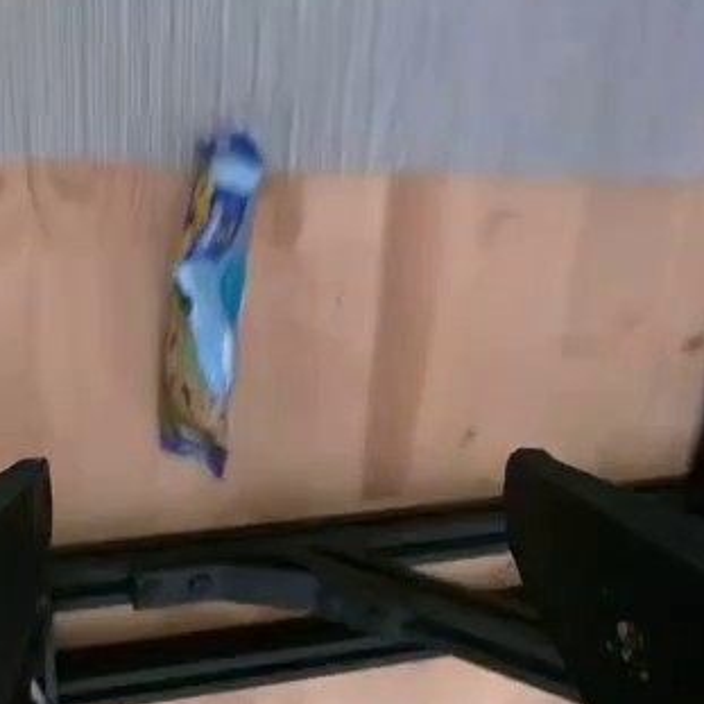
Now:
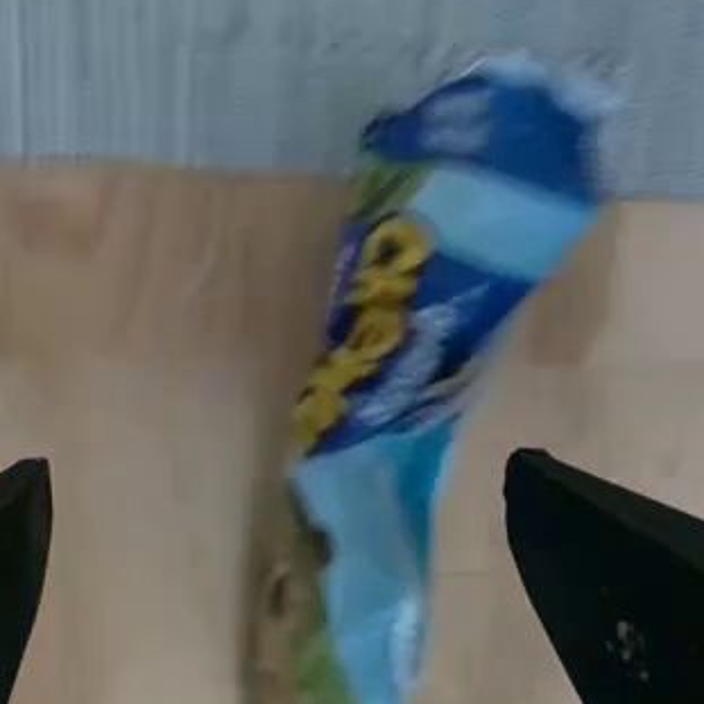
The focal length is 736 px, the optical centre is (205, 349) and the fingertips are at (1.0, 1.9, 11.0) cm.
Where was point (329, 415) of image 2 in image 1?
[188, 246]
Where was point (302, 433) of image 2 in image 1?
[178, 256]
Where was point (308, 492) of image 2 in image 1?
[182, 280]
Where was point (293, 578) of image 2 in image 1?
[178, 327]
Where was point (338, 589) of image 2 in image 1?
[196, 323]
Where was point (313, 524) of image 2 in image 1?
[184, 294]
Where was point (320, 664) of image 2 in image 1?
[192, 359]
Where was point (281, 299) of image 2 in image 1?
[166, 217]
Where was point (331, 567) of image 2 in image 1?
[192, 312]
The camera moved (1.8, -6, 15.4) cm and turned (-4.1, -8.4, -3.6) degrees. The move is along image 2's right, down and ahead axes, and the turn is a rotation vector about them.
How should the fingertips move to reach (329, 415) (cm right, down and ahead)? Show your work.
Match in image 1: (188, 246)
Lens distortion: small
Corrected for the turn = (188, 246) rotated by (4.1, 8.4, 3.6) degrees = (305, 193)
Parallax in y = 193 - 415 = -222 px
Pixels from centre = 193 - 349 = -156 px
Depth = (focal length * move down - pixels from centre * move ahead) / parallax = (736 * (-6) - (-156) * 15.4) / (-222) = (-4416 - (-2402.4)) / (-222) = -2013.6 / (-222) = 9.1 cm
Right of the camera = (x - centre x) * depth / focal length = (329 - 205) * 9.1 / 736 = 1.5 cm
Down from the camera = (y - centre y) * depth / focal length = (415 - 349) * 9.1 / 736 = 0.8 cm
From the fingertips = (right, down, depth) - fingertips = (1.5, 0.8, 9.1) - (1.0, 1.9, 11.0) = (0.5, -1.1, -1.9) cm
Is that point where the fingertips would close? maybe
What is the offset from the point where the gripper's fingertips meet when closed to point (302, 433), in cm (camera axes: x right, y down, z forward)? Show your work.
Match in image 1: (178, 256)
Lens distortion: small
Corrected for the turn = (178, 256) rotated by (4.1, 8.4, 3.6) degrees = (294, 203)
Parallax in y = 203 - 433 = -230 px
Pixels from centre = 203 - 349 = -146 px
Depth = (focal length * move down - pixels from centre * move ahead) / parallax = (736 * (-6) - (-146) * 15.4) / (-230) = (-4416 - (-2248.4)) / (-230) = -2167.6 / (-230) = 9.4 cm
Right of the camera = (x - centre x) * depth / focal length = (302 - 205) * 9.4 / 736 = 1.2 cm
Down from the camera = (y - centre y) * depth / focal length = (433 - 349) * 9.4 / 736 = 1.1 cm
From the fingertips = (right, down, depth) - fingertips = (1.2, 1.1, 9.4) - (1.0, 1.9, 11.0) = (0.2, -0.8, -1.6) cm
Is that point where the fingertips would close? maybe
